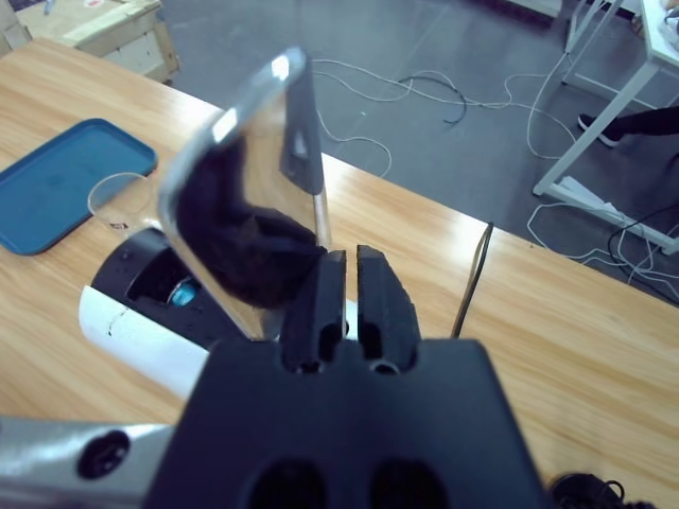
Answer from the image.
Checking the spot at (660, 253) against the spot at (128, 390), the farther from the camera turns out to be the spot at (660, 253).
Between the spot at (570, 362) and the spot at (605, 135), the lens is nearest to the spot at (570, 362).
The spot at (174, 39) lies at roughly 1.94 meters from the camera.
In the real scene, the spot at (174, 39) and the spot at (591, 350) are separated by 2.59 meters, point to point.
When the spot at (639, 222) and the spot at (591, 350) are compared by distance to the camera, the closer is the spot at (591, 350).
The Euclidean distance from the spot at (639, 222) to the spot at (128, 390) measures 2.12 meters.
